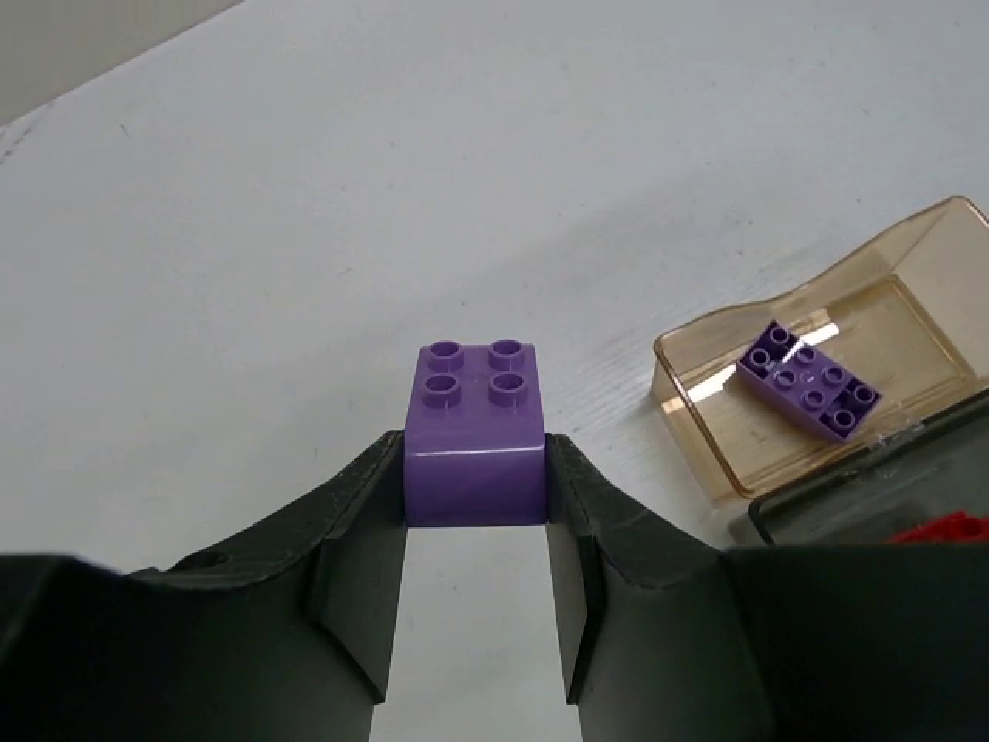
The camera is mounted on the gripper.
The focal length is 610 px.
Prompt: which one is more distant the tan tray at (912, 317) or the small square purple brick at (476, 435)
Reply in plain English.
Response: It's the tan tray.

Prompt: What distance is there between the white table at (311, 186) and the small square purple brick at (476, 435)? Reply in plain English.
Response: About 0.330 m, straight-line.

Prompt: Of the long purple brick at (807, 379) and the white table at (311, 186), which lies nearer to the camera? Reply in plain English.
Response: the long purple brick

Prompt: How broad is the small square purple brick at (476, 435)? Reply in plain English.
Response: The small square purple brick at (476, 435): about 0.031 m.

